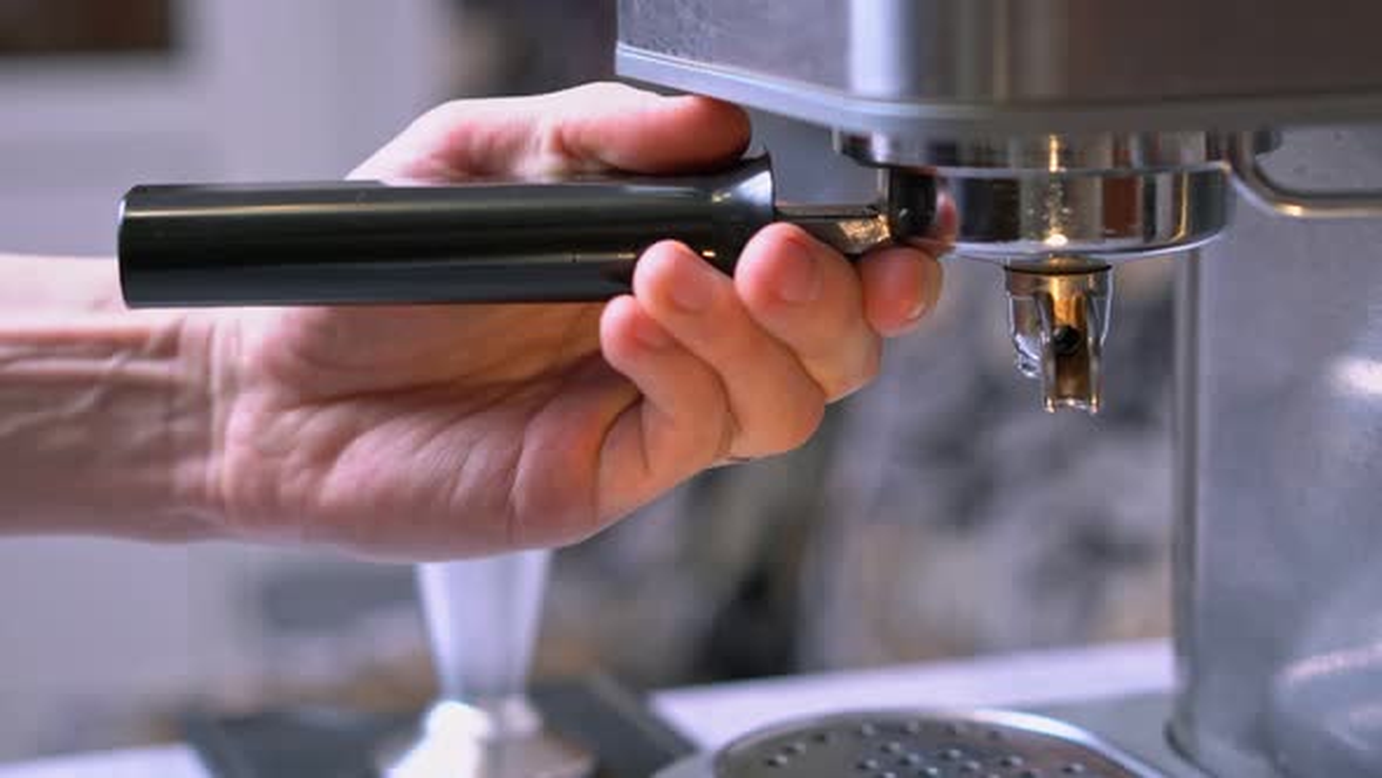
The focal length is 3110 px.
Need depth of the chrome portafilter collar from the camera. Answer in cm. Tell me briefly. Depth: 55.5 cm.
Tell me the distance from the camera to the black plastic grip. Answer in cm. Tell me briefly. I'd estimate 60.1 cm.
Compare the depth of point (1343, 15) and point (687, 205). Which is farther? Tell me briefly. My answer is point (687, 205).
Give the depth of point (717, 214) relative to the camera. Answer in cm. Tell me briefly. Estimated at 60.5 cm.
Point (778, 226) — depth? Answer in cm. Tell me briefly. Approximately 59.2 cm.
